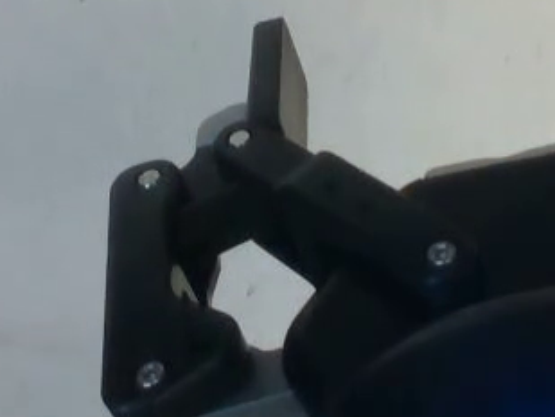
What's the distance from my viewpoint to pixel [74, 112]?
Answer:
58.6 cm
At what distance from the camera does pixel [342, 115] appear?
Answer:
58.2 cm
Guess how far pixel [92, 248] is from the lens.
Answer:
65.9 cm
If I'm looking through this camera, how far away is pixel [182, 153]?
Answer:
60.1 cm
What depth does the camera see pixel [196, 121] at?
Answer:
58.8 cm
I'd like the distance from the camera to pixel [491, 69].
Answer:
55.8 cm
